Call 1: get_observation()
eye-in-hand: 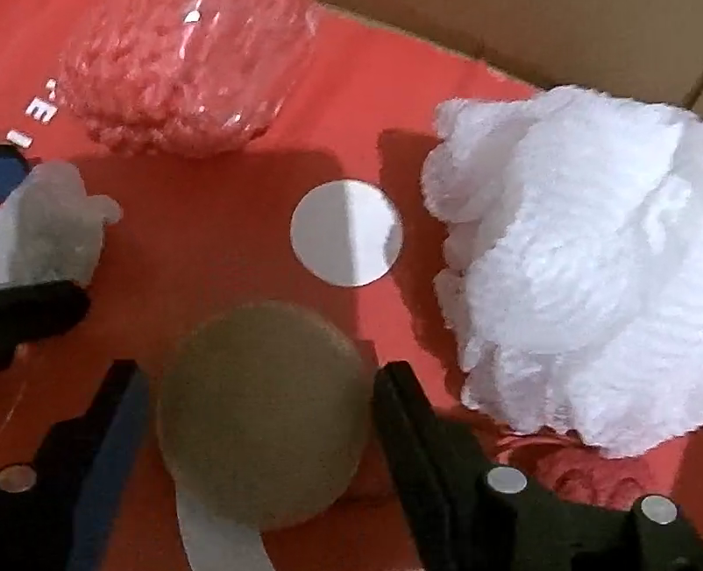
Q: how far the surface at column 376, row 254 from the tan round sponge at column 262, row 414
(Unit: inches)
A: 2.1 inches.
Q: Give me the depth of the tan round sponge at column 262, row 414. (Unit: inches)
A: 4.8 inches.
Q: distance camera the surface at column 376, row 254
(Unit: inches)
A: 5.9 inches.
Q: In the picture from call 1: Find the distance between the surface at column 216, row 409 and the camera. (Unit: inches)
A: 4.9 inches.
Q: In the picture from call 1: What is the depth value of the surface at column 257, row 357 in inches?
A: 5.0 inches.
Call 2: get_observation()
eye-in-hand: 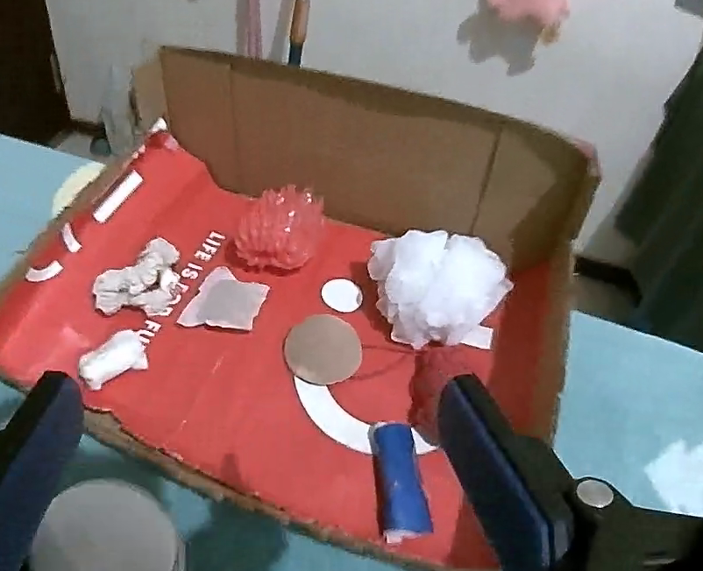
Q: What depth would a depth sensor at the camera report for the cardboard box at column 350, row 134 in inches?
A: 15.9 inches.
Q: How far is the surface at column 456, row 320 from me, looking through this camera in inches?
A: 14.2 inches.
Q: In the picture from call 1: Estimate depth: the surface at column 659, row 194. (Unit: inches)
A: 3.5 inches.
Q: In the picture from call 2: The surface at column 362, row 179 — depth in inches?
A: 17.0 inches.
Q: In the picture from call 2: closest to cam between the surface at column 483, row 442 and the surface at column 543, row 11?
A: The surface at column 483, row 442.
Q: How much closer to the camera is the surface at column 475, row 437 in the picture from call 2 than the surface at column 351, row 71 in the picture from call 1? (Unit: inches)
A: 2.5 inches.
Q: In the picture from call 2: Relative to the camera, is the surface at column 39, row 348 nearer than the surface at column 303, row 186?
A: Yes.
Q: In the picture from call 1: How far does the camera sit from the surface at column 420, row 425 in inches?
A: 3.9 inches.
